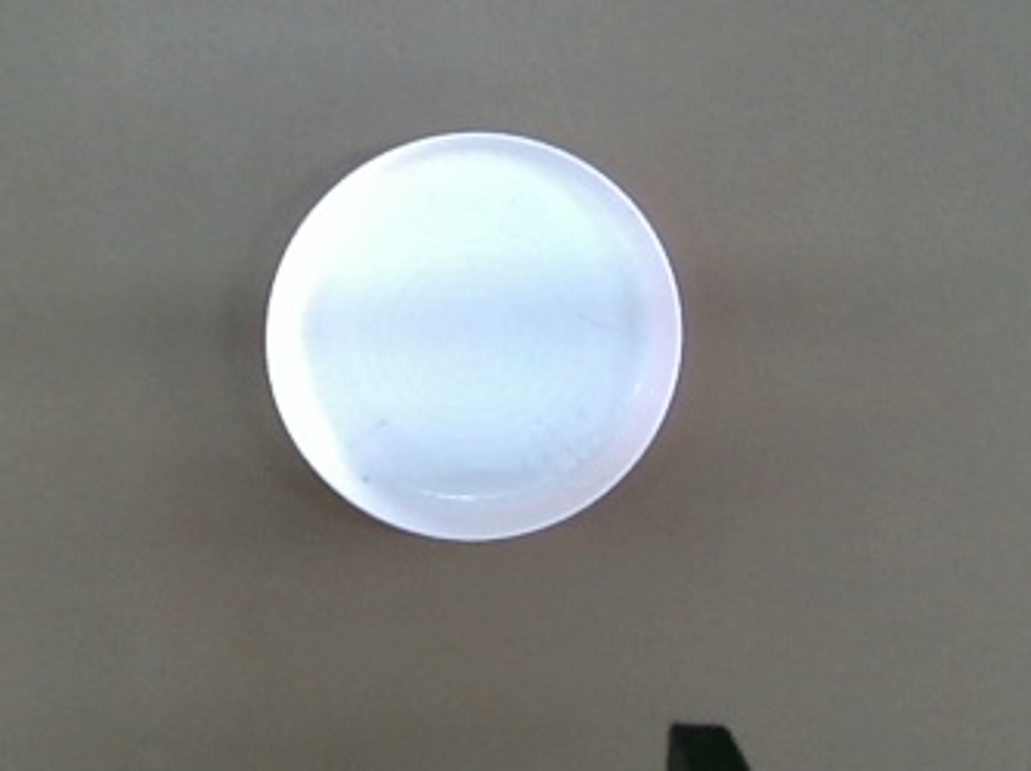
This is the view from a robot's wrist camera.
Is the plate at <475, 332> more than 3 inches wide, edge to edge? yep
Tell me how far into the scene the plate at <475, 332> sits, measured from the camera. 548 millimeters from the camera.
